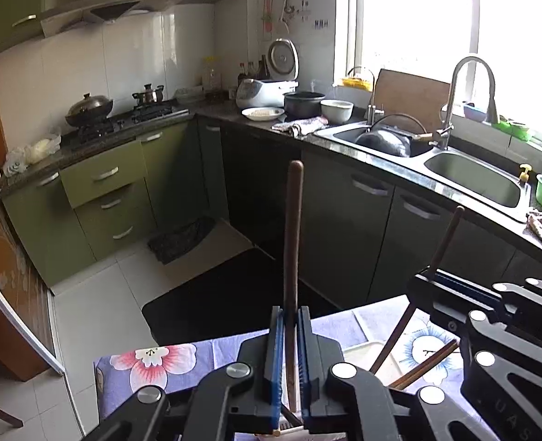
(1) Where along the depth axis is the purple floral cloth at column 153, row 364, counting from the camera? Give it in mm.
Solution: 388 mm.
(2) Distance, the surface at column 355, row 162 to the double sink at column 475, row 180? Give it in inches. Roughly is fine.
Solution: 21 in.
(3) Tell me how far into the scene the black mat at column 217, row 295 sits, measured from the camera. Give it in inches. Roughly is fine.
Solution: 57 in.
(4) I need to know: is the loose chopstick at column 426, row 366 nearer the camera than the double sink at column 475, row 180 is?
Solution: Yes.
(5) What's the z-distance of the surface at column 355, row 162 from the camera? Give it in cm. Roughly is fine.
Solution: 87 cm.
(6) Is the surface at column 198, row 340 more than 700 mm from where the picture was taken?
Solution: Yes.
